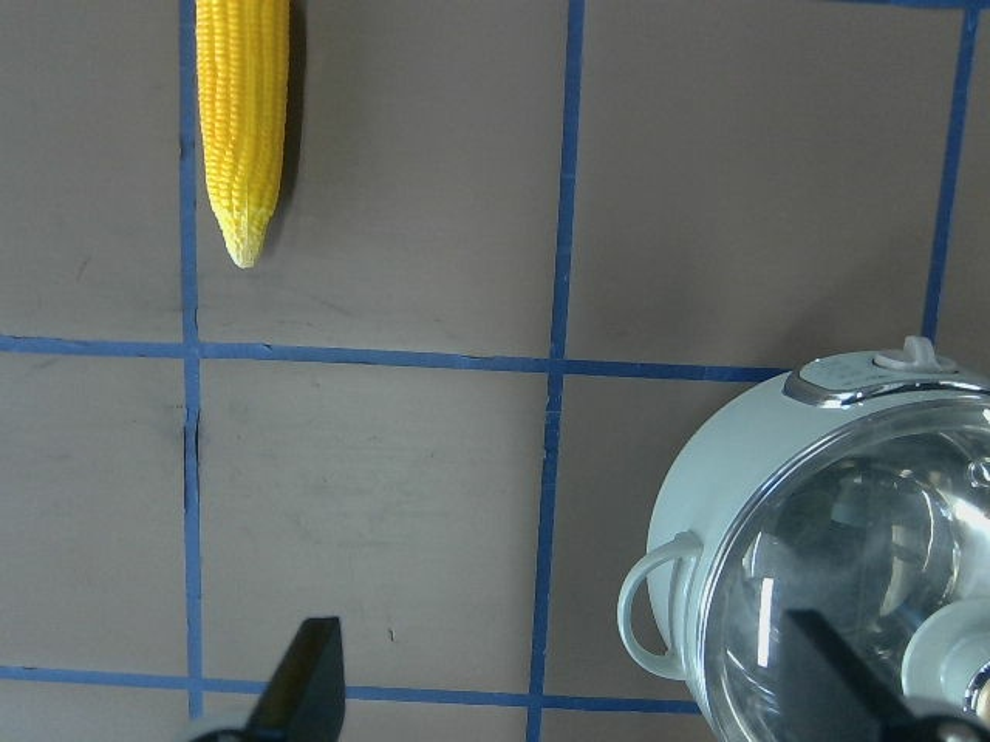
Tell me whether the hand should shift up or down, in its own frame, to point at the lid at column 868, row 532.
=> Down.
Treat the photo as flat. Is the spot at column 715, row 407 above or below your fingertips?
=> Above.
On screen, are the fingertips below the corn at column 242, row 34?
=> Yes.
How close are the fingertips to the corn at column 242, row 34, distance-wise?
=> 38.1 centimeters.
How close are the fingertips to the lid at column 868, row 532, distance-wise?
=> 33.9 centimeters.
